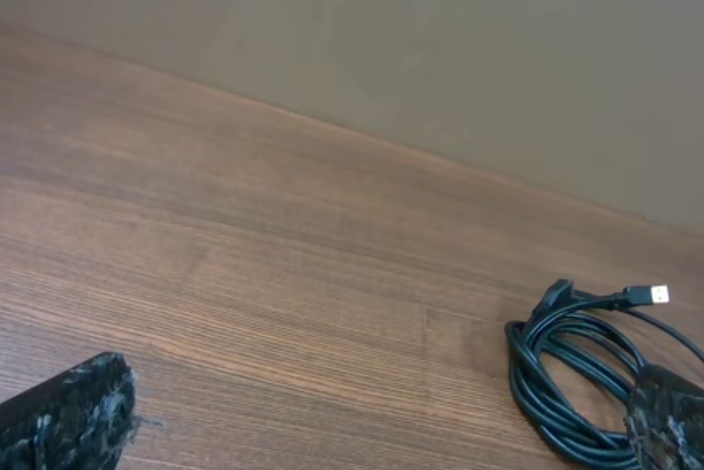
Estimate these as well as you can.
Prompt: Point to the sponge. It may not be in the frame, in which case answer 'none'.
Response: none

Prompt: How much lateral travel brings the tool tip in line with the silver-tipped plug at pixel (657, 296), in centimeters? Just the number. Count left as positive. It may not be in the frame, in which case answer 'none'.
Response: -20.6

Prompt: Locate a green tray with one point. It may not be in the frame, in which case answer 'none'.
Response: none

